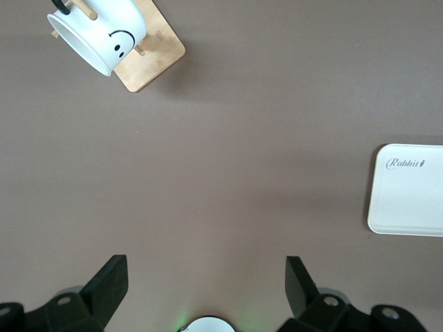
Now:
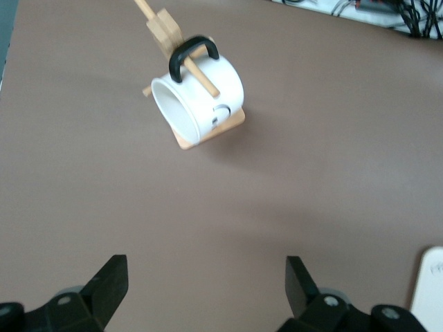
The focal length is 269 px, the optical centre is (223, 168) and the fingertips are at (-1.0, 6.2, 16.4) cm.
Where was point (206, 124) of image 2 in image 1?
[108, 52]
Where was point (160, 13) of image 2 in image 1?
out of view
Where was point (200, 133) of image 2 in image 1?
[106, 64]
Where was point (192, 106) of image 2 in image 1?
[85, 36]
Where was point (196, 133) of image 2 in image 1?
[103, 65]
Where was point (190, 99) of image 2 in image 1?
[81, 29]
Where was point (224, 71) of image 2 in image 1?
out of view
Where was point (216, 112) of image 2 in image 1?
[114, 37]
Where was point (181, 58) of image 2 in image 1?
out of view
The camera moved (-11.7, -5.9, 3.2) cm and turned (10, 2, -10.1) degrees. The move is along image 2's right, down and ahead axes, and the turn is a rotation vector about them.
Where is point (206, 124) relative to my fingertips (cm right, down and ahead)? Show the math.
Match in image 1: (108, 52)
Lens distortion: small
Corrected for the turn = (108, 52) rotated by (-10, -2, 10.1) degrees = (122, 85)
Parallax in x = 122 - 206 = -84 px
Pixels from centre = 122 - 223 = -101 px
Depth = (focal length * move right - pixels from centre * move ahead) / parallax = (269 * (-11.7) - (-101) * 3.2) / (-84) = (-3147.3 - (-323.2)) / (-84) = -2824.1 / (-84) = 33.6 cm
Right of the camera = (x - centre x) * depth / focal length = (206 - 223) * 33.6 / 269 = -2.1 cm
Down from the camera = (y - centre y) * depth / focal length = (124 - 168) * 33.6 / 269 = -5.5 cm
From the fingertips = (right, down, depth) - fingertips = (-2.1, -5.5, 33.6) - (-1.0, 6.2, 16.4) = (-1.1, -11.7, 17.2) cm
Is that point where the fingertips would close? no
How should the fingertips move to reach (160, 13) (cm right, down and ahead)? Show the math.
Match in image 1: out of view, so can't triangulate
Depth ≈ 26.8 cm
Right of the camera ≈ -6.3 cm
Down from the camera ≈ -15.7 cm
From the fingertips = (right, down, depth) - fingertips = (-6.3, -15.7, 26.8) - (-1.0, 6.2, 16.4) = (-5.3, -21.9, 10.4) cm
Is that point where the fingertips would close? no
